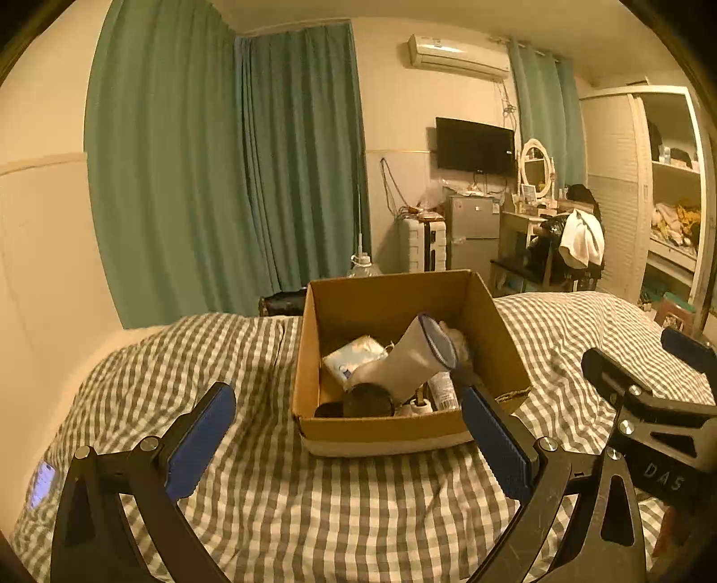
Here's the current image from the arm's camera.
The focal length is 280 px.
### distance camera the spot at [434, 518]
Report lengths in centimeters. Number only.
19

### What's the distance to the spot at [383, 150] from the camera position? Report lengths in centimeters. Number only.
184

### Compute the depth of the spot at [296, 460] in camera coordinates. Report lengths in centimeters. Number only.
26

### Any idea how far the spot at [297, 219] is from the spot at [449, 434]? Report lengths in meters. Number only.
2.02

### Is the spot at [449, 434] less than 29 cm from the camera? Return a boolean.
True

